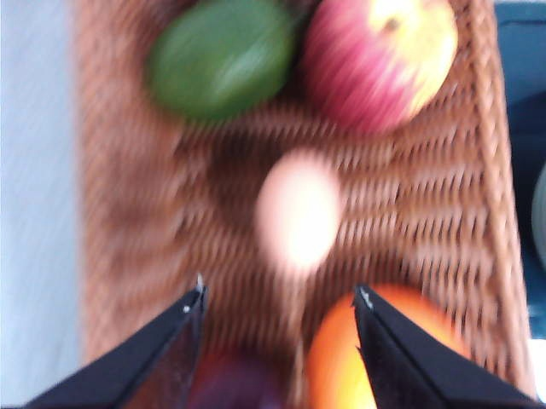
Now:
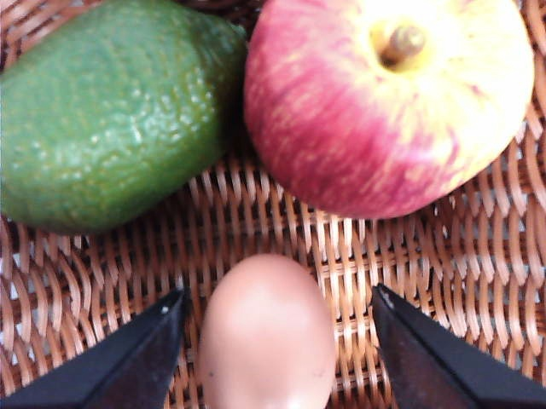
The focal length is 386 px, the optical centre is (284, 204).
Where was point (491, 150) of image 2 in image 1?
[435, 79]
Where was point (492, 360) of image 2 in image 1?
on the gripper
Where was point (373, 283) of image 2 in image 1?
[363, 185]
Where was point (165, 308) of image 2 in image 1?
on the gripper
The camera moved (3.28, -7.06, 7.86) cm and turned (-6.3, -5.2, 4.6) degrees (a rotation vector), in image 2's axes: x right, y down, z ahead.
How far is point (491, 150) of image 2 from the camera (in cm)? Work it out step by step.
Match in image 1: (435, 79)
Lens distortion: small
With the camera's turn undone = (435, 79) rotated by (6.3, 5.2, -4.6) degrees = (472, 9)
Shift in y = 9 - 150 = -141 px
Pixels from centre = 9 - 204 = -195 px
Depth = (focal length × move down - pixels from centre × move ahead) / shift = (386 × (-7.06) - (-195) × 7.86) / (-141) = (-2725.16 - (-1532.7)) / (-141) = -1192.46 / (-141) = 8.5 cm
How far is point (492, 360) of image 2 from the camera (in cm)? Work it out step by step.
Match in image 1: it moves with the camera, so can't triangulate
Depth ≈ 8.1 cm
